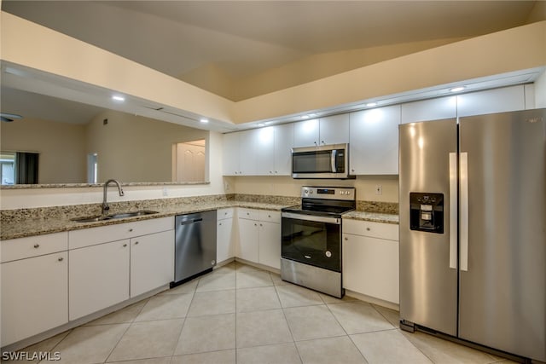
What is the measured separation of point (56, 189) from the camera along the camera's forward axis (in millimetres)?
2205

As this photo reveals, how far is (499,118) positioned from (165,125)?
499cm

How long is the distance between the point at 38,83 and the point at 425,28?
3702 millimetres

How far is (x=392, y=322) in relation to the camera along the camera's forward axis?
2.01m

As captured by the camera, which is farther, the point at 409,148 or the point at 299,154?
the point at 299,154

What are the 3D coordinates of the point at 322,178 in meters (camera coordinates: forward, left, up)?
(2.88, -0.65, 0.04)

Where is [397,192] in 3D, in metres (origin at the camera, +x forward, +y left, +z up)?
(2.61, -1.47, -0.12)

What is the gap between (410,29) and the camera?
2307 millimetres

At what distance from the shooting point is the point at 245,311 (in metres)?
2.17

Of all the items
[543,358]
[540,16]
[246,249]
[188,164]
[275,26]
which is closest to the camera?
[543,358]

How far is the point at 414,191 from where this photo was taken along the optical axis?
184 cm

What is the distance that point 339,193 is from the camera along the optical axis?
295cm

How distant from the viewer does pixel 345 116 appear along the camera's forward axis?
8.86 feet

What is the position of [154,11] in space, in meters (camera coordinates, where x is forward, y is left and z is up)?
(2.45, 1.32, 1.90)

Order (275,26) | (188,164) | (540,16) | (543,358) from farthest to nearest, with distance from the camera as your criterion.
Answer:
(188,164)
(275,26)
(540,16)
(543,358)

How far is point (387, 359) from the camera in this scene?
1.59 meters

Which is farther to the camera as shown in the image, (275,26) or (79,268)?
(275,26)

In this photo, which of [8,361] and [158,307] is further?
[158,307]

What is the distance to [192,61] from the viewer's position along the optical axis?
3588mm

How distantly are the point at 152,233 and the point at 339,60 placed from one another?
10.5ft

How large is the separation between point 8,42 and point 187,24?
166cm

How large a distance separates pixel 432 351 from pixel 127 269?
2.73 m

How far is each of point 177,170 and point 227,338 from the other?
3475 millimetres
